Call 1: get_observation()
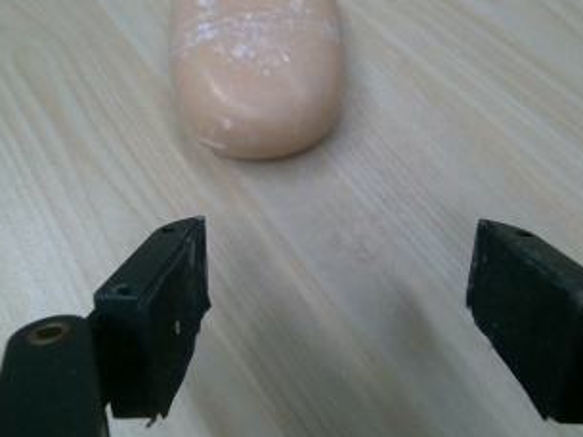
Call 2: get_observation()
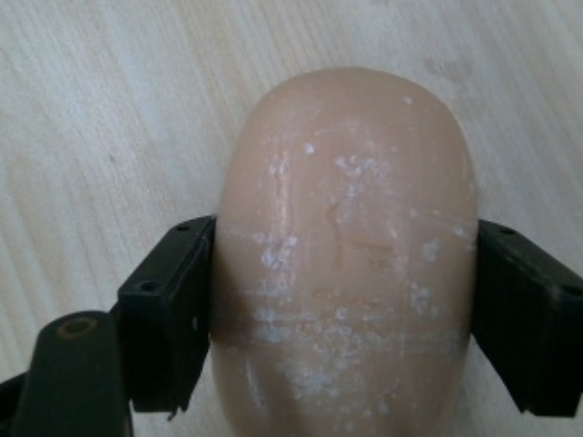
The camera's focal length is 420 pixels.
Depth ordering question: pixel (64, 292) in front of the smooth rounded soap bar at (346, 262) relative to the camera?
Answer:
No
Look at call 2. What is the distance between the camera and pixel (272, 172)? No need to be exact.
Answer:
77 mm
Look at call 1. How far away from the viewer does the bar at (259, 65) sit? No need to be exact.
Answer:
124 mm
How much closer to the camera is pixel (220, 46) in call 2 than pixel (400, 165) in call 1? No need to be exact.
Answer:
31 mm
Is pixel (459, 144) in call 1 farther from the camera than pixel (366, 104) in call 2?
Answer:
Yes
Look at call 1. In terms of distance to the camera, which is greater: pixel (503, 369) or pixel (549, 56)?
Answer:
Pixel (549, 56)
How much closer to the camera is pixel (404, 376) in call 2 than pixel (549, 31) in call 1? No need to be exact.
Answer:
91 mm
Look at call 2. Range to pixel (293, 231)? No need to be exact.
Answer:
74 mm
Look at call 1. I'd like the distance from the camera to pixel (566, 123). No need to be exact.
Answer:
150 mm
